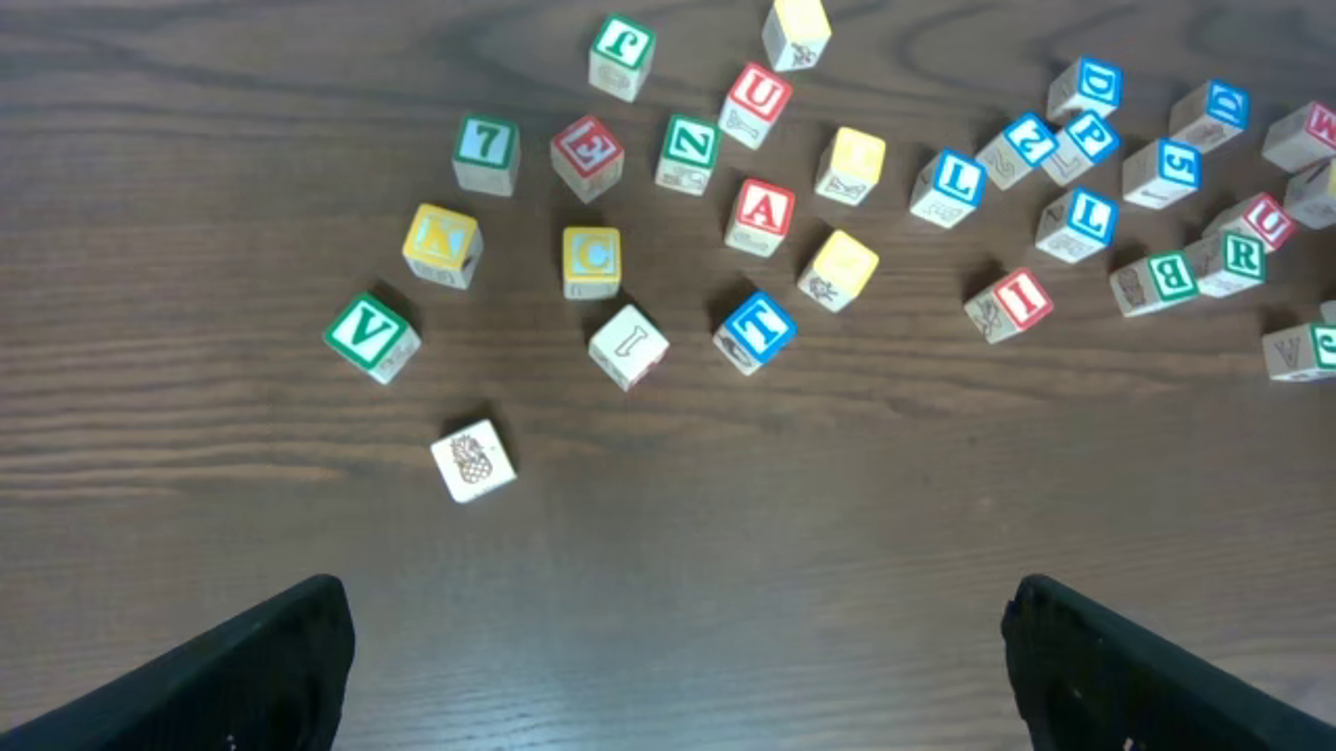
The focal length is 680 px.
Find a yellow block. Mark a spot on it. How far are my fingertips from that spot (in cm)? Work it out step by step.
Where the fingertips would meet: at (665, 616), depth ~ 9.5 cm
Yellow block: at (443, 230), depth ~ 34.7 cm
Ahead = object depth - fingertip depth = 34.7 - 9.5 = 25.2 cm
Right of the fingertips ~ -11.7 cm
Down from the fingertips ~ -10.9 cm
Distance = sqrt(ahead**2 + right**2 + down**2) = sqrt(25.2**2 + (-11.7)**2 + (-10.9)**2) = 29.8 cm
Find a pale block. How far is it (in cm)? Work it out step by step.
Location: (629, 345)
Edges: (604, 370), (650, 325)
Span in the image = sqrt((650 - 604)**2 + (370 - 325)**2) = 64 px
Actual span ~ 3.4 cm
Depth = focal length * actual span / span in the image = 680 * 3.4 / 64 = 36.1 cm
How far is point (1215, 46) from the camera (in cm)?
50.2
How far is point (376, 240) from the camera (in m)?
0.372
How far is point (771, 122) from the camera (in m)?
0.393
